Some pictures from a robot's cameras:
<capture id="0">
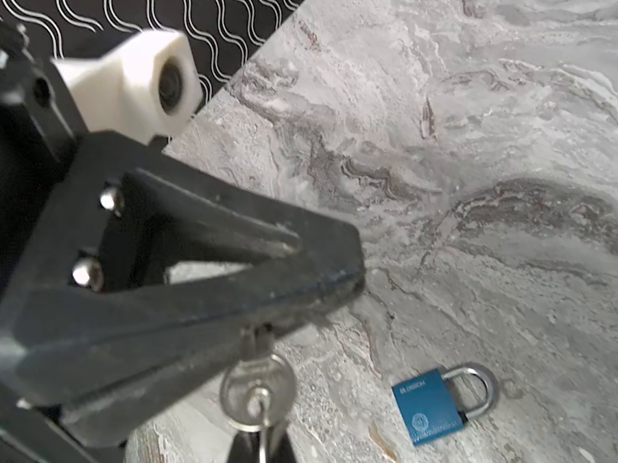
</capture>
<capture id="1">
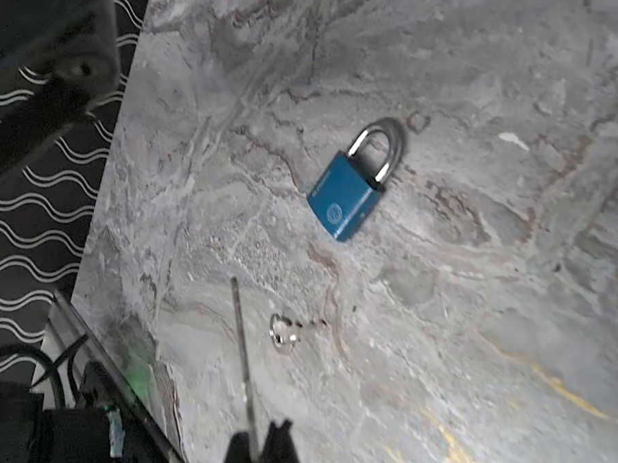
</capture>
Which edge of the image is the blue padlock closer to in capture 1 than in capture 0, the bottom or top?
top
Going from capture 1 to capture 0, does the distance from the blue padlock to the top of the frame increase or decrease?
increase
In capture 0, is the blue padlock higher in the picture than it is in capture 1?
no
